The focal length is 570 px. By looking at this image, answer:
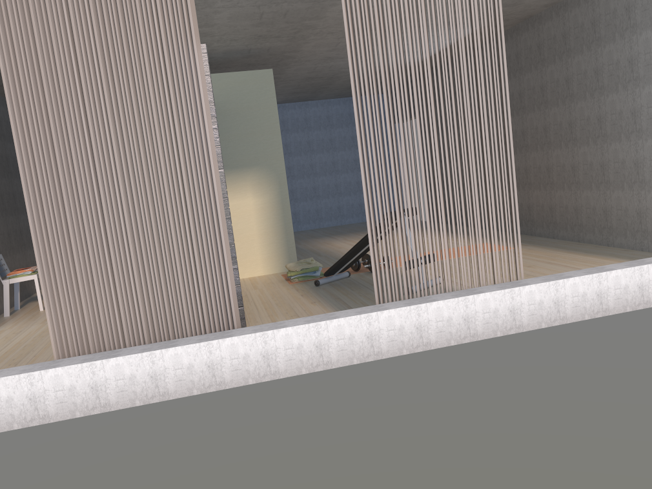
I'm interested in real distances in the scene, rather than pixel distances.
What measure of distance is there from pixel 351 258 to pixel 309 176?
688 centimetres

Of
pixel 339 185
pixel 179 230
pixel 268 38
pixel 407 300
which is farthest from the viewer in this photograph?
pixel 339 185

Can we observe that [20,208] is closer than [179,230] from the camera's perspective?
No

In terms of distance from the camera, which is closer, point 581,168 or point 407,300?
point 407,300

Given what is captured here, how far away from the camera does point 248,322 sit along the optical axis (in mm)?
4856

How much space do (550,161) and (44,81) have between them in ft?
19.2

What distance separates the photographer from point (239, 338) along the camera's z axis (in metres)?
3.46

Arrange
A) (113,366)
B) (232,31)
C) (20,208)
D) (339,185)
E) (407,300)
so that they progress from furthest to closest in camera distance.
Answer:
1. (339,185)
2. (20,208)
3. (232,31)
4. (407,300)
5. (113,366)

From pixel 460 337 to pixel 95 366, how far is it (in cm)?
226

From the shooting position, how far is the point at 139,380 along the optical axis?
3357mm

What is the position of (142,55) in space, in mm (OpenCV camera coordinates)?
(-1087, -1123, 3400)

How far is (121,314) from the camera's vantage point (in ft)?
11.5

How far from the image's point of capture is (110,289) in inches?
137

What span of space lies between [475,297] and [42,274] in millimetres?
2696

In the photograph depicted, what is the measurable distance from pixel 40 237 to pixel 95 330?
0.64 metres

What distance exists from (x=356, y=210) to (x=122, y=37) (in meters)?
9.68

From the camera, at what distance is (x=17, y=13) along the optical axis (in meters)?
3.23

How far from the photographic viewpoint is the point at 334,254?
8279 millimetres

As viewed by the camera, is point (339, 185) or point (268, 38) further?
point (339, 185)

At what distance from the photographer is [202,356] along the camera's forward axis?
11.2ft

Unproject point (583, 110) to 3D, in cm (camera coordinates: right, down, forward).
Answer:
(287, -150, 638)

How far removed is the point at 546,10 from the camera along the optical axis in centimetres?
676

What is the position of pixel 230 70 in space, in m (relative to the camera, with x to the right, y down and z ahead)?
(-1.35, -2.46, 8.10)
